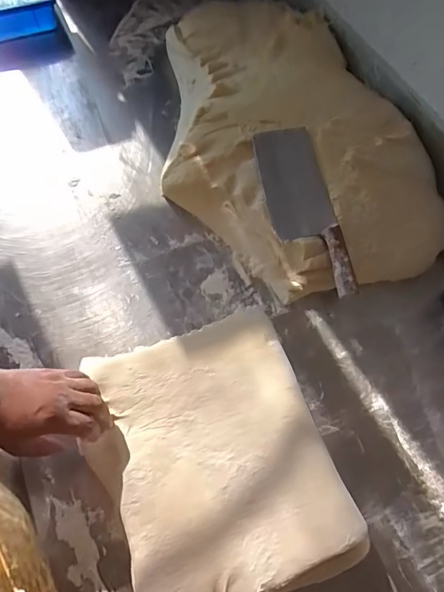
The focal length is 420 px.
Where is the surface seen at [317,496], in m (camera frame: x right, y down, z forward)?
(0.112, 0.236, 0.498)

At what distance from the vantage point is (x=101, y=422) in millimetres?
525

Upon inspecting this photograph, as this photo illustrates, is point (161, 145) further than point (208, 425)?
Yes

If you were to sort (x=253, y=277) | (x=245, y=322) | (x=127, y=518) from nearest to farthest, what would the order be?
(x=127, y=518), (x=245, y=322), (x=253, y=277)

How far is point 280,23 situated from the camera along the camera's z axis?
0.945 metres

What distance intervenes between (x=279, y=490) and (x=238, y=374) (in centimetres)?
15.1

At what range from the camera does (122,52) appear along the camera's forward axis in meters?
0.971

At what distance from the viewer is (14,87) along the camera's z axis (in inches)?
35.39

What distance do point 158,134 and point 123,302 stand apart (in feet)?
1.274

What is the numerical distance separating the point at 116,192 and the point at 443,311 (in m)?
0.594

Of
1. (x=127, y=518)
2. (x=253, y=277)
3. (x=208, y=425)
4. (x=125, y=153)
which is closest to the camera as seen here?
(x=127, y=518)

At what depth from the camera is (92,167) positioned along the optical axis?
0.783m

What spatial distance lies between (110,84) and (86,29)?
26.7cm

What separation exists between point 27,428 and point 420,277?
2.069 ft

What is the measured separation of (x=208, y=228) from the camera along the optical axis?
740 millimetres

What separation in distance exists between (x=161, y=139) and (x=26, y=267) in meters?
0.371

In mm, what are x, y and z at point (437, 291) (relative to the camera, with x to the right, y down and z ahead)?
(359, -8, 705)

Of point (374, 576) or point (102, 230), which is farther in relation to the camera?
point (102, 230)

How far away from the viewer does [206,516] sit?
493 mm

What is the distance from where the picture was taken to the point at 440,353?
664 mm

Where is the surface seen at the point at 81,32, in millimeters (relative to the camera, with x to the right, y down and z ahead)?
(-331, -620, 997)

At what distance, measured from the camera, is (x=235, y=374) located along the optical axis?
1.876ft
